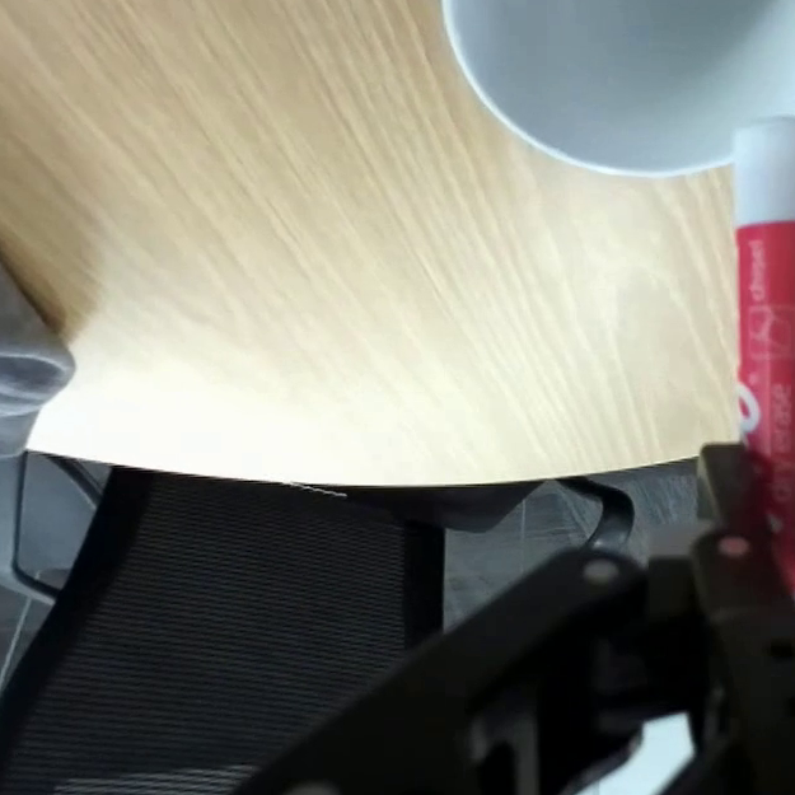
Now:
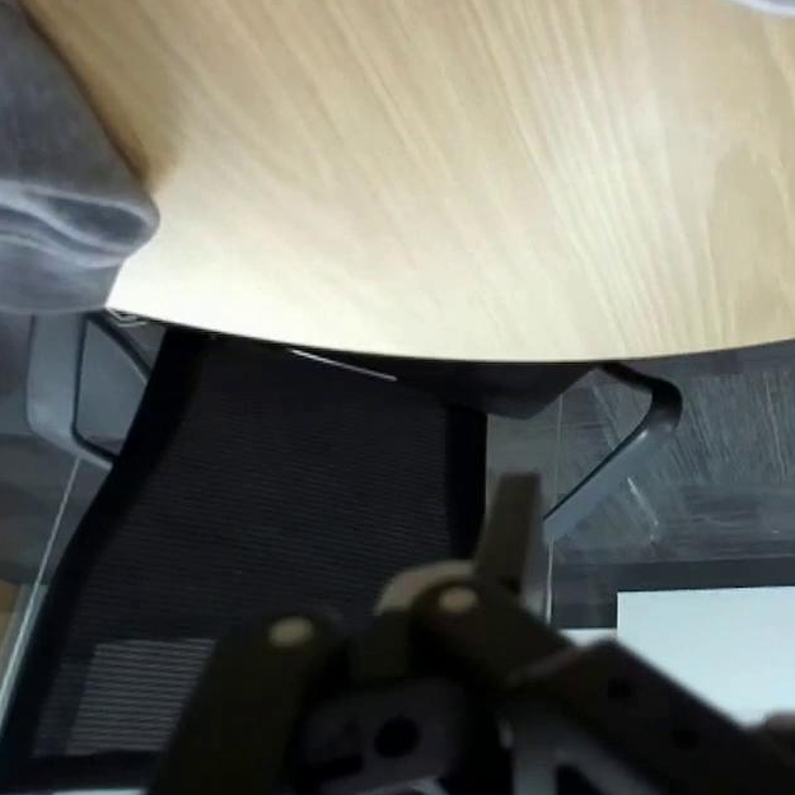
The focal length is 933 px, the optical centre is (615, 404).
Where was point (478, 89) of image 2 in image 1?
[380, 233]
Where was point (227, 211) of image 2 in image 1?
[144, 354]
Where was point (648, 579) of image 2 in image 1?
hidden
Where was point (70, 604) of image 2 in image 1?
[7, 749]
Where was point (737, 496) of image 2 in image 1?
hidden
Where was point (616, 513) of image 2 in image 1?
hidden
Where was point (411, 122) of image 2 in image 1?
[318, 265]
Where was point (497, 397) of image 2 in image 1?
[451, 512]
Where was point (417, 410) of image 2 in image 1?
[373, 527]
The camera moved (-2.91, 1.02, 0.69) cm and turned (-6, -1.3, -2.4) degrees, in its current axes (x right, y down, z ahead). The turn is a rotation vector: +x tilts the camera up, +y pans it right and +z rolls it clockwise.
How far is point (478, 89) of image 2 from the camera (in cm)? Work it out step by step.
In image 1: (380, 233)
Lens distortion: small
Without the rotation = (380, 233) rotated by (6, 1.3, 2.4) degrees = (406, 121)
Parallax in x = 406 - 478 = -72 px
Pixels from centre = 406 - 615 = -209 px
Depth = (focal length * move right - pixels from centre * move ahead) / parallax = (933 * (-2.91) - (-209) * 0.69) / (-72) = (-2715.03 - (-144.21)) / (-72) = -2570.82 / (-72) = 35.7 cm
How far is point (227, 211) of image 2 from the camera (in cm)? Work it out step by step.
In image 1: (144, 354)
Lens distortion: small
Without the rotation = (144, 354) rotated by (6, 1.3, 2.4) degrees = (169, 237)
Parallax in x = 169 - 227 = -58 px
Pixels from centre = 169 - 615 = -446 px
Depth = (focal length * move right - pixels from centre * move ahead) / parallax = (933 * (-2.91) - (-446) * 0.69) / (-58) = (-2715.03 - (-307.74)) / (-58) = -2407.29 / (-58) = 41.5 cm
